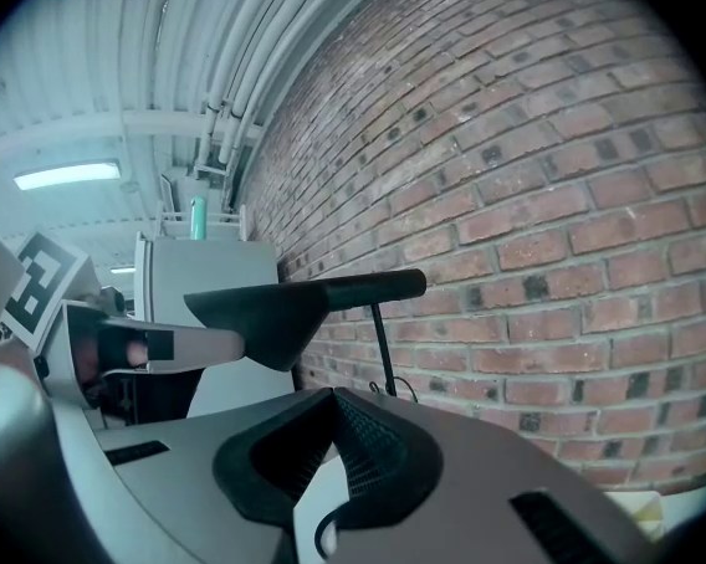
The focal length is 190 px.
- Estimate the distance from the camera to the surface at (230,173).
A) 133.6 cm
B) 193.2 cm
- A)
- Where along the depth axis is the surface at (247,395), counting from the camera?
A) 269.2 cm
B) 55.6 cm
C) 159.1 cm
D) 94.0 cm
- B)
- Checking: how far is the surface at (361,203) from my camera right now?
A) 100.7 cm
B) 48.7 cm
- B)
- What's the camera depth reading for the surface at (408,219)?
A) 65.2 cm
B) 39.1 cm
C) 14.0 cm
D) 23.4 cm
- B)
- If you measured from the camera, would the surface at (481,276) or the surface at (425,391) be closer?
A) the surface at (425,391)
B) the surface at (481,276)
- B)
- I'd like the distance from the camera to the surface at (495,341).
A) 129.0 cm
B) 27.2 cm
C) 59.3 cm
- B)
